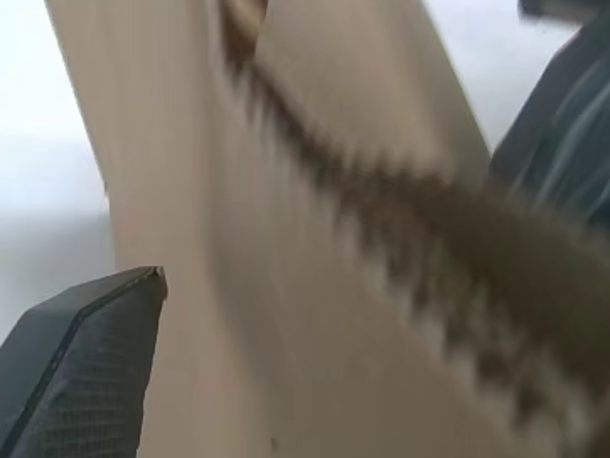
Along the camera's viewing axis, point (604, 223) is 8.8 cm out.
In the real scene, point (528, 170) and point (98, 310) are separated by 5.7 cm, point to point.
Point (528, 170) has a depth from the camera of 8.8 cm.
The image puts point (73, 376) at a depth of 6.9 cm.
